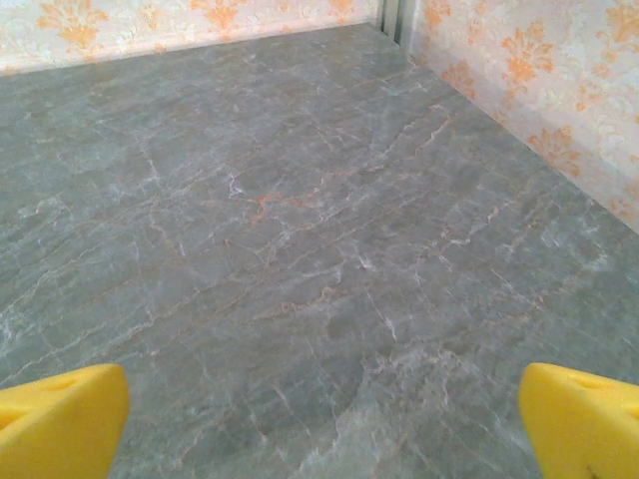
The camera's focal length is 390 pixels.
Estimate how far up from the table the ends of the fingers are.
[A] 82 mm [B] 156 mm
A
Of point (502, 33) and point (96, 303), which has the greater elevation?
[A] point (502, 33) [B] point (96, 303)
A
